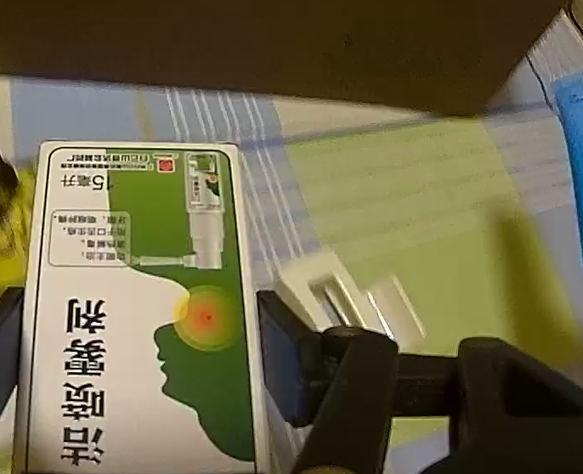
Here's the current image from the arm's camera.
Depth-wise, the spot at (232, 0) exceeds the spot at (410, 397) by 0.181 m.
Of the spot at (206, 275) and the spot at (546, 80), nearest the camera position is the spot at (206, 275).
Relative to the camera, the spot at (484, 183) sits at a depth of 0.385 m.
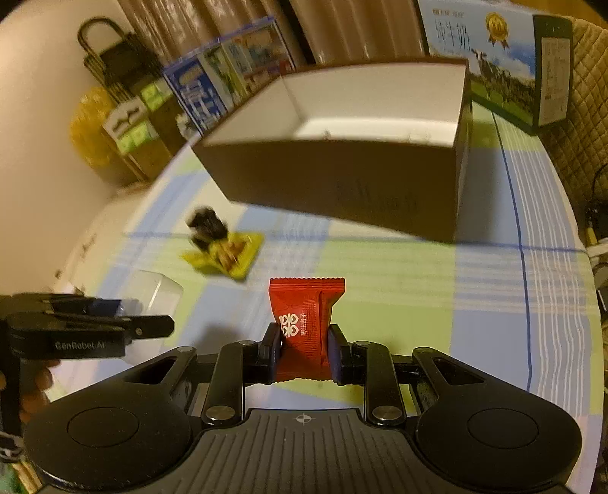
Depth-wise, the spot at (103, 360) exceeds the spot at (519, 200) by 0.085 m.
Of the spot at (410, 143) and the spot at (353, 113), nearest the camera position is the spot at (410, 143).
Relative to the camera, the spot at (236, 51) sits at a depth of 0.476 m.
